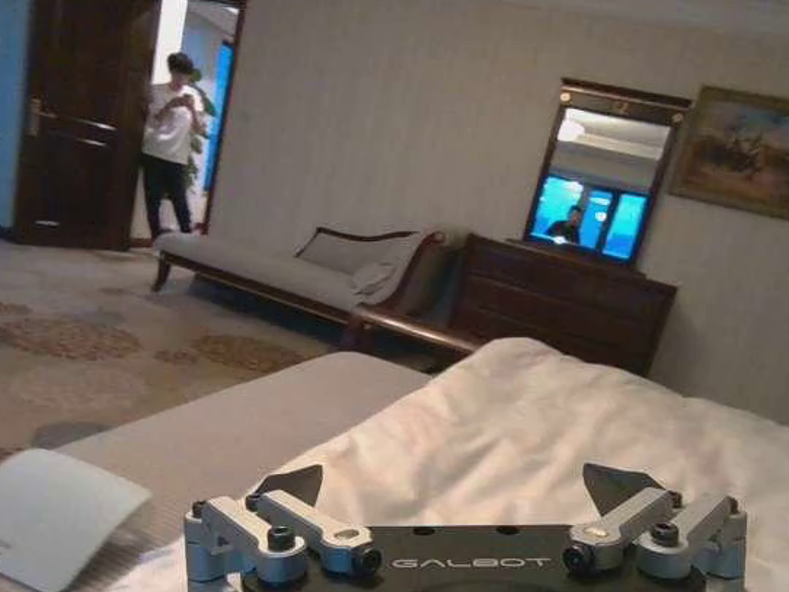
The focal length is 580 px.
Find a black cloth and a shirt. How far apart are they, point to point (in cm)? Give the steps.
Black cloth: at (163, 176), depth ≈ 453.9 cm
Shirt: at (166, 140), depth ≈ 440.8 cm
Gap in the image plane ≈ 25.6 cm
Depth gap = 453.9 - 440.8 = 13.1 cm
Distance = √(gap in the image plane² + depth gap²) = √(25.6² + 13.1²) = 28.8 cm
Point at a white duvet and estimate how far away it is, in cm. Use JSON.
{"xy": [489, 445], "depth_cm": 84.0}
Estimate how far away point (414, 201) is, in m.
3.835
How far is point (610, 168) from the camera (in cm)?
341.0
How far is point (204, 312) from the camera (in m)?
3.485
